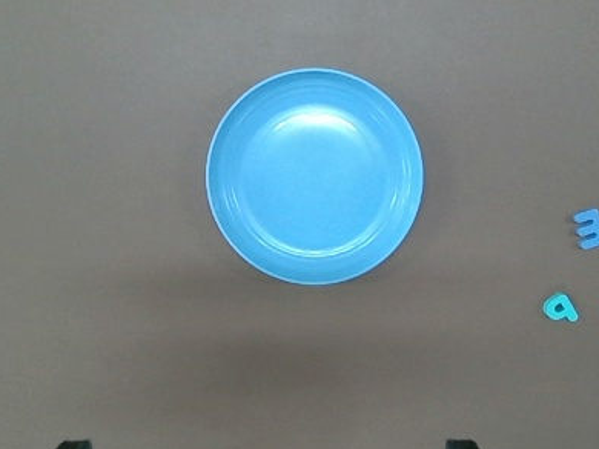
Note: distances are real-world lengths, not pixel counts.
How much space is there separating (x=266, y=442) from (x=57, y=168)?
34.1cm

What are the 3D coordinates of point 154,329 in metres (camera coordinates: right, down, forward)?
(-0.144, 0.104, 0.591)

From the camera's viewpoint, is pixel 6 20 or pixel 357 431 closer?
pixel 6 20

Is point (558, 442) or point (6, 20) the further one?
point (558, 442)

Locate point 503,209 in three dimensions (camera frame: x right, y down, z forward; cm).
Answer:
(19.6, -1.4, 57.1)

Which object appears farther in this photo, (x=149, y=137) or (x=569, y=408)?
(x=569, y=408)

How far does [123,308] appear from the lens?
588mm

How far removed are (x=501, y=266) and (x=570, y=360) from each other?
0.123 m

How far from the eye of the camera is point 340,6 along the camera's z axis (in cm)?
54.4

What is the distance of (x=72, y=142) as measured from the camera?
1.853 ft

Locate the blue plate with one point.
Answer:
(315, 176)

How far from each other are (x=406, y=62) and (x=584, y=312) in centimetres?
30.4

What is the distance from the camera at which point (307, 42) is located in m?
0.549

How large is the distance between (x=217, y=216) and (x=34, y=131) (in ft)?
0.633

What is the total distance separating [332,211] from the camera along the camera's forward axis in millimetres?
565

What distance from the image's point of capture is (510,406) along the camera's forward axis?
0.601 m

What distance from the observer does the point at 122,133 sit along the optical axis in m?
0.563

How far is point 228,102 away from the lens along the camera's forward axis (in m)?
0.558
